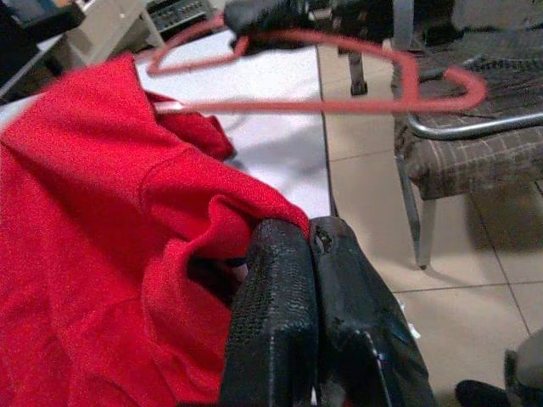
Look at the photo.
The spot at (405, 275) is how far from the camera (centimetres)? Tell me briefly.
The range from the camera to the spot at (405, 275) is 93.9 cm.

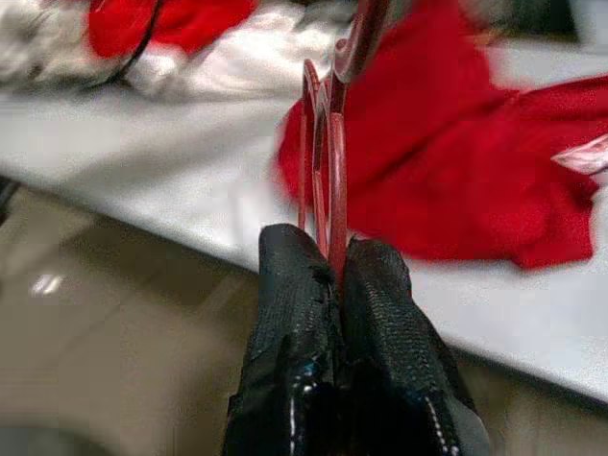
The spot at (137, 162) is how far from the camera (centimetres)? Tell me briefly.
The range from the camera to the spot at (137, 162) is 35.5 cm.

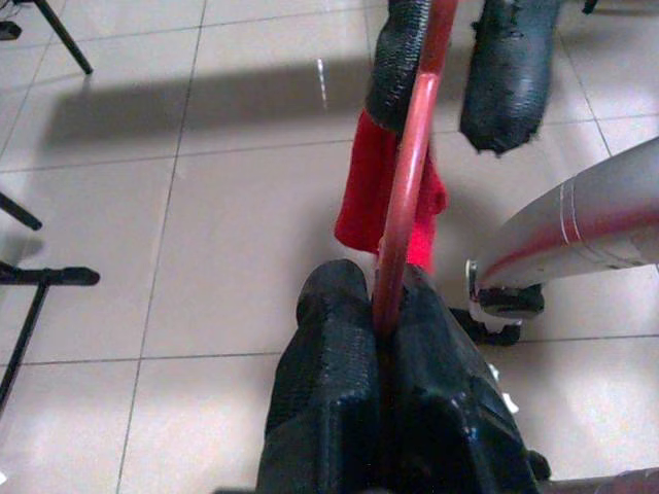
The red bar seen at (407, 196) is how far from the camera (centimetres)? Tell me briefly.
The range from the camera to the red bar seen at (407, 196) is 6.7 cm.

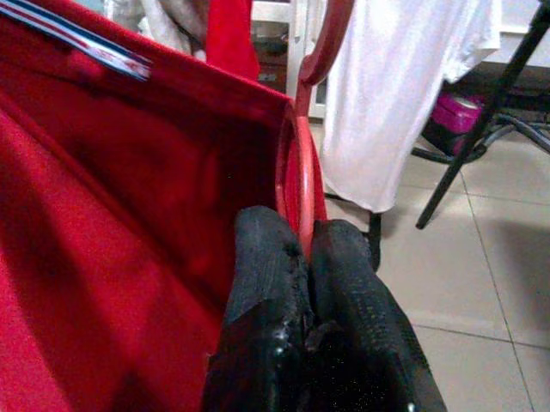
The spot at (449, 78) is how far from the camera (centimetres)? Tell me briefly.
The range from the camera to the spot at (449, 78) is 64.1 cm.

